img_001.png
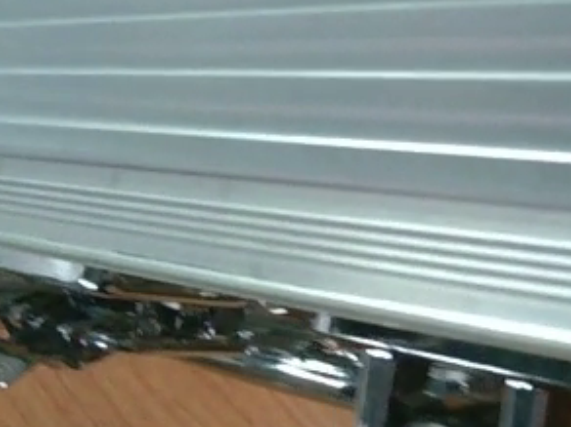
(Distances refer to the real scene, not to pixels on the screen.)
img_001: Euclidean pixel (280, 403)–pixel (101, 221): 70 mm.
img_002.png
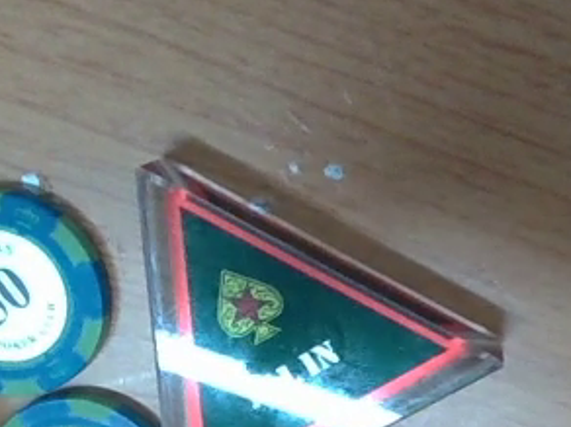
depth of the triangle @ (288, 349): 139 mm.
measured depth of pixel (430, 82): 126 mm.
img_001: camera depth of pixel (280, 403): 131 mm.
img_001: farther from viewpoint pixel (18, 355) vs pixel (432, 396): Pixel (18, 355).
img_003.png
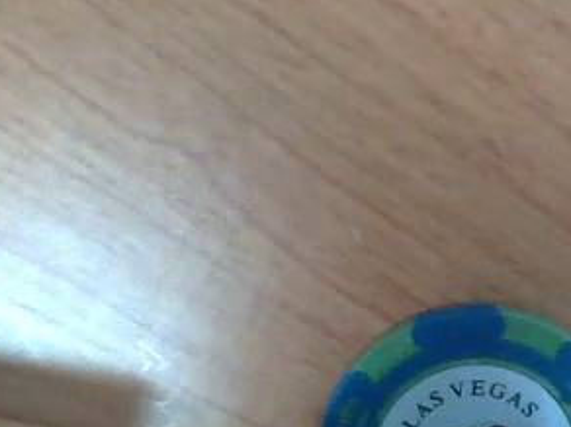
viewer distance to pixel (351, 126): 94 mm.
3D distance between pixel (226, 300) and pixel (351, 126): 27 mm.
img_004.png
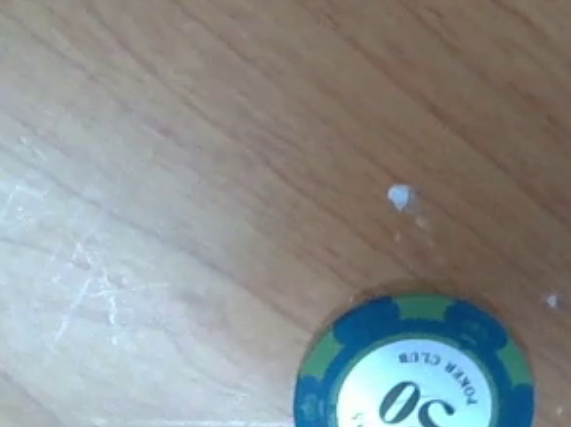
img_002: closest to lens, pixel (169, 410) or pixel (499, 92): Pixel (499, 92).
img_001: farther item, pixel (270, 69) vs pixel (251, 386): Pixel (251, 386).
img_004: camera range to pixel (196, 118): 120 mm.
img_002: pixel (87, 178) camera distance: 146 mm.
